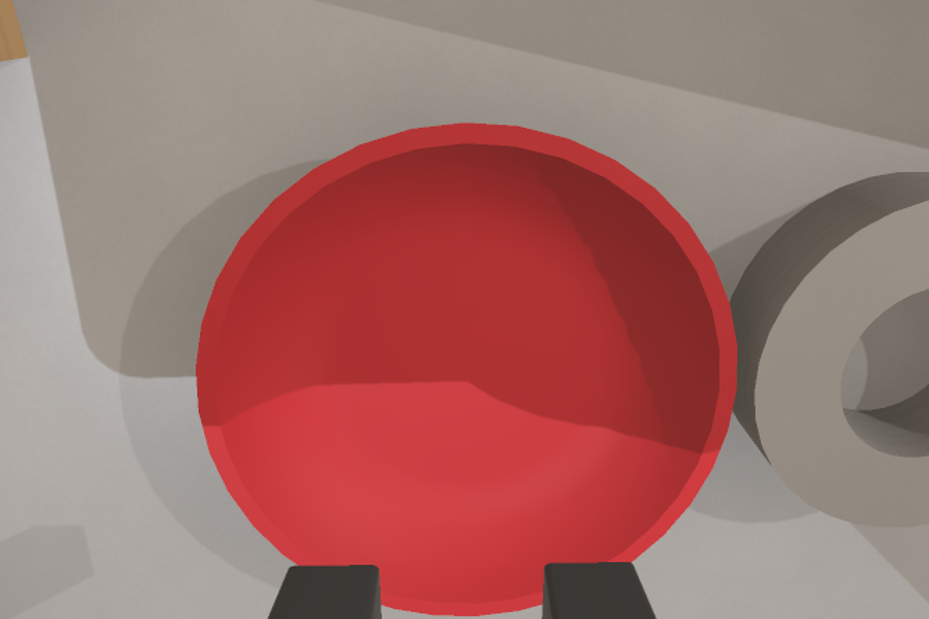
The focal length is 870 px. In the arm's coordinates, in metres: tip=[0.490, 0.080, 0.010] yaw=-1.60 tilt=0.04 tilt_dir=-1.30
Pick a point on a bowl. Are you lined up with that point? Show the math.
Bowl: pixel (467, 365)
Spot straight below the gripper: (445, 341)
Offset right in the picture ~ 0.004 m
Offset up in the picture ~ -0.004 m
Picture right, in the arm's axes = (cos(yaw), sin(yaw)) = (cos(-1.60), sin(-1.60)) = (-0.029, -1.000)
Picture up, in the arm's axes = (-sin(yaw), cos(yaw)) = (1.000, -0.029)
Move = offset right * picture right + offset up * picture up = 0.004 * (-0.029, -1.000) + (-0.004) * (1.000, -0.029) = (-0.004, -0.004) m
Goal = tip + move = (0.490, 0.080) + (-0.004, -0.004) = (0.486, 0.076) m
Length of the move = sqrt((-0.004)**2 + (-0.004)**2) = 0.006 m
Lined up (within 0.02 m)? 0.006 < 0.02, so yes
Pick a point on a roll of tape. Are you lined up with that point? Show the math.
Roll of tape: pixel (818, 326)
Spot straight below the gripper: (445, 341)
Offset right in the picture ~ 0.061 m
Offset up in the picture ~ 0.008 m
Picture right, in the arm's axes = (cos(yaw), sin(yaw)) = (cos(-1.60), sin(-1.60)) = (-0.029, -1.000)
Picture up, in the arm's axes = (-sin(yaw), cos(yaw)) = (1.000, -0.029)
Move = offset right * picture right + offset up * picture up = 0.061 * (-0.029, -1.000) + 0.008 * (1.000, -0.029) = (0.006, -0.061) m
Goal = tip + move = (0.490, 0.080) + (0.006, -0.061) = (0.496, 0.019) m
Length of the move = sqrt(0.006**2 + (-0.061)**2) = 0.061 m
Lined up (within 0.02 m)? 0.061 >= 0.02, so no
